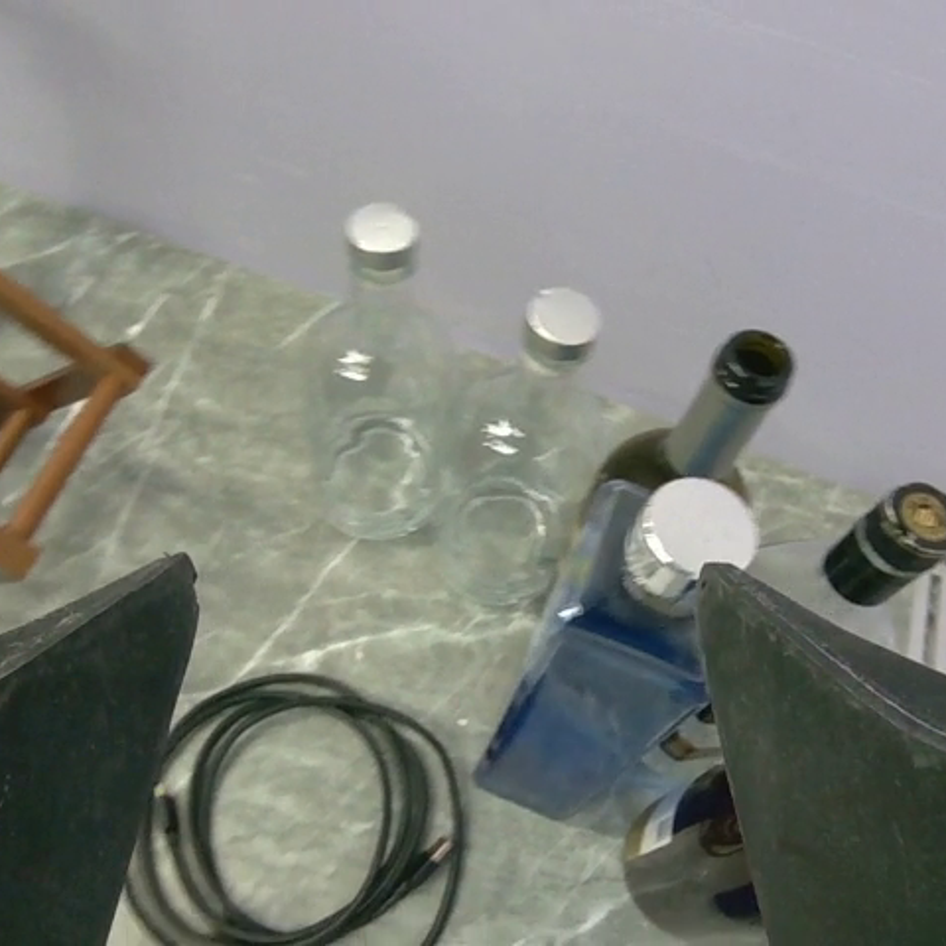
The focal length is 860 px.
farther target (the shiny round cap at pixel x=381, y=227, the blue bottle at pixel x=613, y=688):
the shiny round cap
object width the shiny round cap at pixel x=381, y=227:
3.2 cm
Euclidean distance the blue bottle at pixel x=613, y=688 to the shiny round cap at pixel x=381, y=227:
22.9 cm
